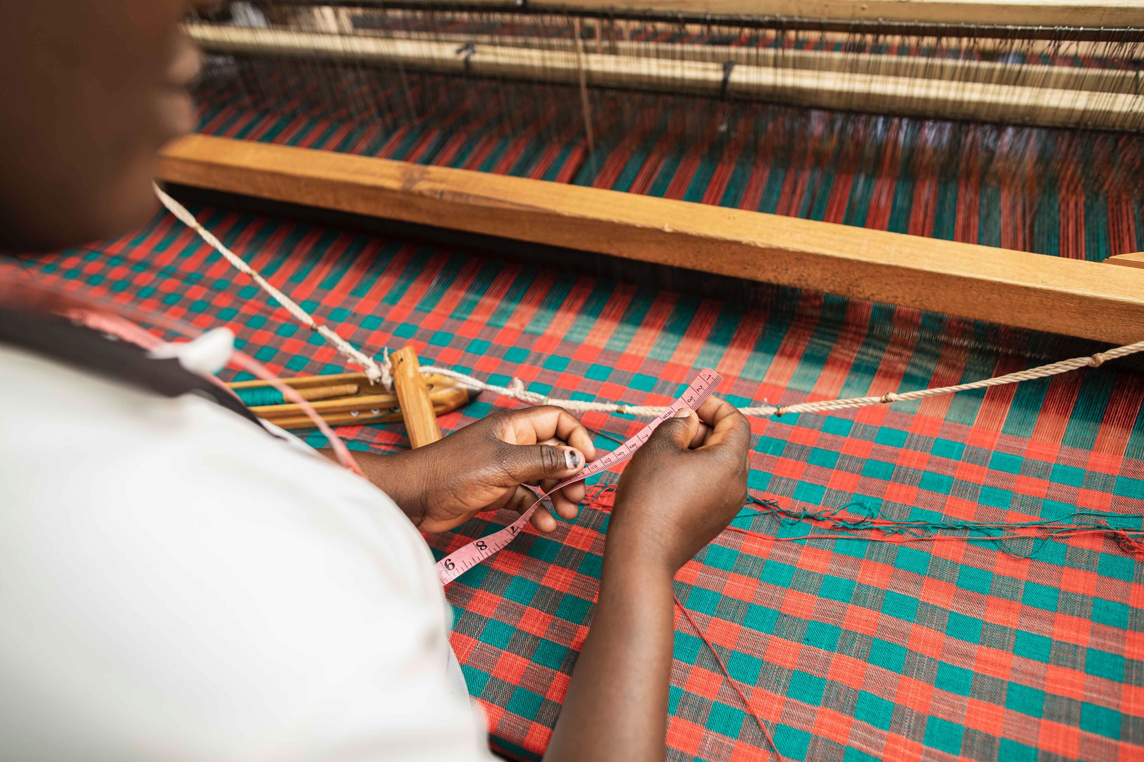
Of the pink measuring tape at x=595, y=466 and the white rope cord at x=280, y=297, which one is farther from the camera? The white rope cord
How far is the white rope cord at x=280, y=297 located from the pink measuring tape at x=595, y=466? Approx. 29.5 cm
